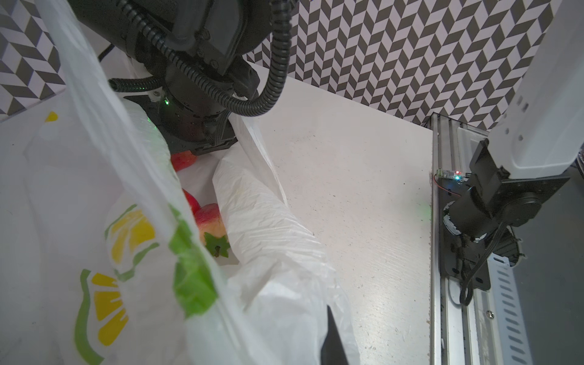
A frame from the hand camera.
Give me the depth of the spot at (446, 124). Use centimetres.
about 51.3 centimetres
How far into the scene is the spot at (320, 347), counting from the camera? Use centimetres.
about 6.7 centimetres
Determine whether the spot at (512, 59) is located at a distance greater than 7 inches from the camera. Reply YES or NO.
YES
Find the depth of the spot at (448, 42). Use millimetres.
about 421 millimetres
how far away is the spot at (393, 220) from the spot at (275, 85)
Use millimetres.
about 287 millimetres
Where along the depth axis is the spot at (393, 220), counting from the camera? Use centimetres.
about 34.2 centimetres
